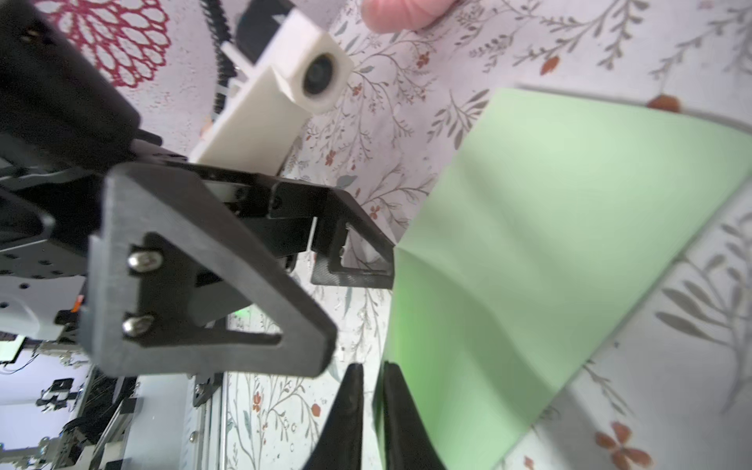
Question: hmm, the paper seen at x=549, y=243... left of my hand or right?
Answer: Right.

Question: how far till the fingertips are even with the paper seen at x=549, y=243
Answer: Approx. 3.8 cm.

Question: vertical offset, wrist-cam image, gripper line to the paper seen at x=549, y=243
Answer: 3.0 cm up.

